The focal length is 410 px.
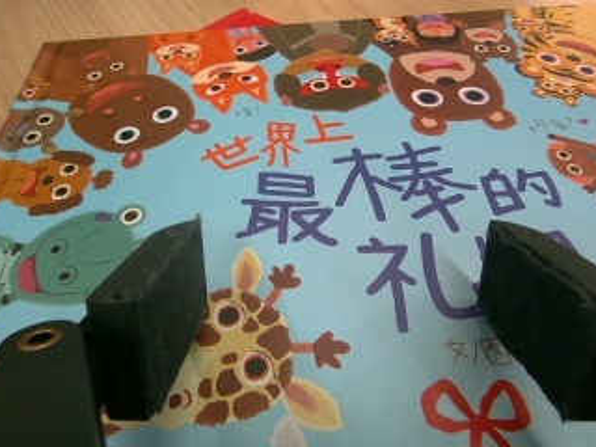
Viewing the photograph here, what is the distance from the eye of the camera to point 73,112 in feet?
0.50

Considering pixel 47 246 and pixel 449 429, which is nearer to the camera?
pixel 449 429

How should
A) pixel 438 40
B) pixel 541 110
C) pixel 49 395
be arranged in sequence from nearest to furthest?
pixel 49 395 → pixel 541 110 → pixel 438 40

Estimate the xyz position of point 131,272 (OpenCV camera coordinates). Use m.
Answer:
(-0.028, 0.008, 0.068)

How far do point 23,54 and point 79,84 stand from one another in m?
0.09

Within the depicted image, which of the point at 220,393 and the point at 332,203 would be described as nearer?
the point at 220,393

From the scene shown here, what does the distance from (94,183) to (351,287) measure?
88 mm

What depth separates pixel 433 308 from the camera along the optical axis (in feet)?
0.33

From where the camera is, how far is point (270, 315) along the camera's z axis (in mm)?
102

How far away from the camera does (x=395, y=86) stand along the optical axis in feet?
0.52

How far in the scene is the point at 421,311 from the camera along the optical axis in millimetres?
101

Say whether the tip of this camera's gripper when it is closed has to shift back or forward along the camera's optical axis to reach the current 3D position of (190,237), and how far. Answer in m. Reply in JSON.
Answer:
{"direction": "back", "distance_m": 0.029}

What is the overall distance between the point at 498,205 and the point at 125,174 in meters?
0.12

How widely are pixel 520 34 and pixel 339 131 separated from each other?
10.9 centimetres

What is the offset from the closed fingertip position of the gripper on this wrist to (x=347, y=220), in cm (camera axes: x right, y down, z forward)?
(0.2, -0.7, 0.7)

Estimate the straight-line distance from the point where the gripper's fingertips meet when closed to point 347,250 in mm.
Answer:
2

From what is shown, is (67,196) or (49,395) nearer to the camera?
(49,395)

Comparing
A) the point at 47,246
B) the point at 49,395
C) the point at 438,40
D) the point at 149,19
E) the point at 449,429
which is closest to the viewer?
the point at 49,395

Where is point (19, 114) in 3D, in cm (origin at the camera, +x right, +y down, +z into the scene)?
(-10.4, -4.1, 15.4)

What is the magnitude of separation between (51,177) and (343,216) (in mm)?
95

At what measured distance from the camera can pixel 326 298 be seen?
0.10m

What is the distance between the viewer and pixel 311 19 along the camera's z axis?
0.765ft

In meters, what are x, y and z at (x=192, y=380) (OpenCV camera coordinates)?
(-0.024, 0.036, 0.093)

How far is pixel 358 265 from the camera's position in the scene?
0.11 metres

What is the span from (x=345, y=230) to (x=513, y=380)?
0.183 ft

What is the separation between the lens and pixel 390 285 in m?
0.11

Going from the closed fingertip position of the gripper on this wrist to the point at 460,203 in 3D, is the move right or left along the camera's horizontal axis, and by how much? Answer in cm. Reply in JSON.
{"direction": "right", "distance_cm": 3.8}
